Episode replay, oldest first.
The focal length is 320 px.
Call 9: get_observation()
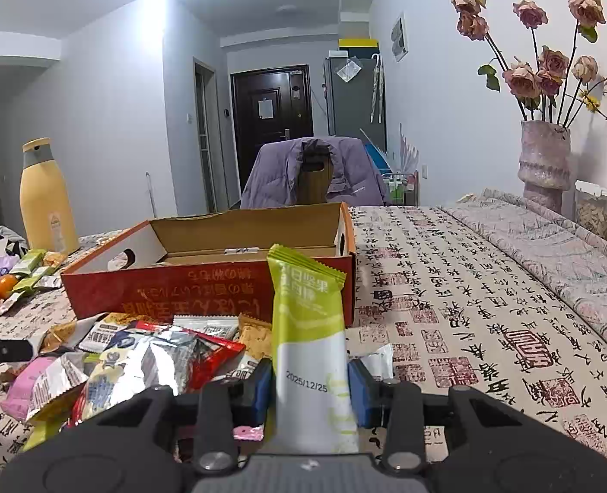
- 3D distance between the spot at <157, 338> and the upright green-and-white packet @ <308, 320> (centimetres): 10.0
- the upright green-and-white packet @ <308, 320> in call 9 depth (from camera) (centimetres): 14.6
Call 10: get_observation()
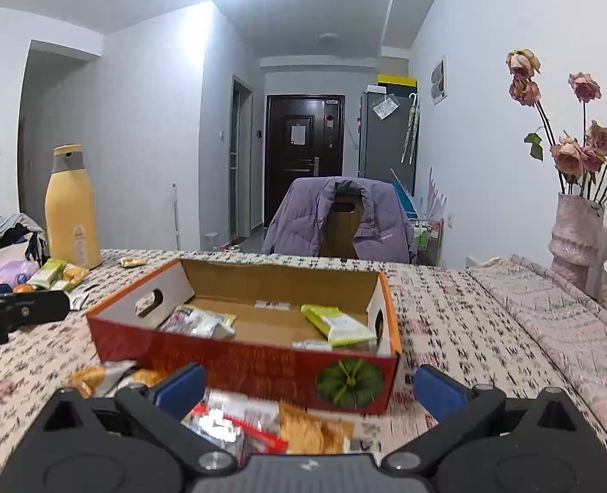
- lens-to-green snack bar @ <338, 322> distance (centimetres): 36.2
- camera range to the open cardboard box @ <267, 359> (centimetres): 25.9
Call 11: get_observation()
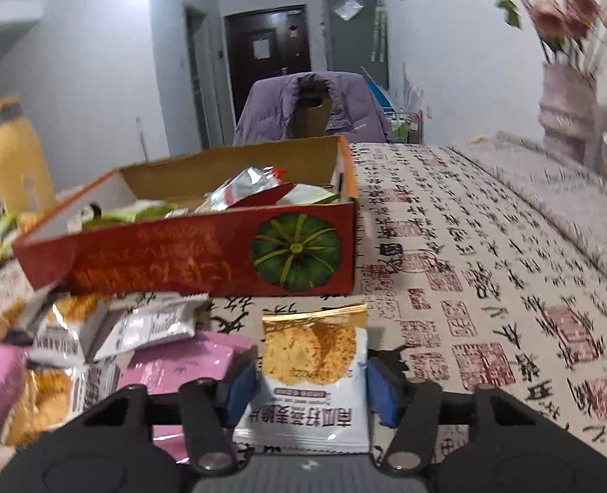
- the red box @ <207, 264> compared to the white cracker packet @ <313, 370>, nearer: white cracker packet
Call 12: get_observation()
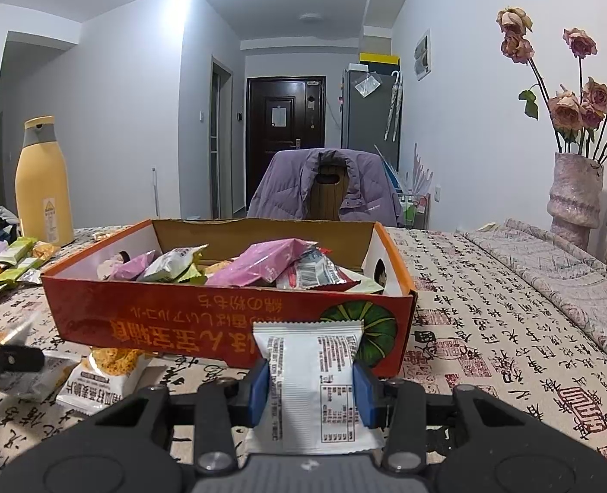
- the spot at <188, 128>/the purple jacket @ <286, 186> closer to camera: purple jacket @ <286, 186>
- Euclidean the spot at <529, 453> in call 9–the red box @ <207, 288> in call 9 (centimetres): 27.0
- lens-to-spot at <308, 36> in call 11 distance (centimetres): 391.4
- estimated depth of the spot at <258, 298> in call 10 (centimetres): 49.6
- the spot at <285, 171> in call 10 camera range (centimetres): 482.5
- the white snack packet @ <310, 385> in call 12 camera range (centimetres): 12.4
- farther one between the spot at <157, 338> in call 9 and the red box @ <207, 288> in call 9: red box @ <207, 288> in call 9
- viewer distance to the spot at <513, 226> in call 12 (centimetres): 71.6
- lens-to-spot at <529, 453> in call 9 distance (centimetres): 4.3
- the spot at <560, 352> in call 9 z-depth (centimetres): 20.5
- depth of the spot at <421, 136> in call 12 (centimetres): 219.6
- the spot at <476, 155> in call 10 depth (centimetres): 145.7
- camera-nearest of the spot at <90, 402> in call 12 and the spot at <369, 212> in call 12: spot at <90, 402> in call 12
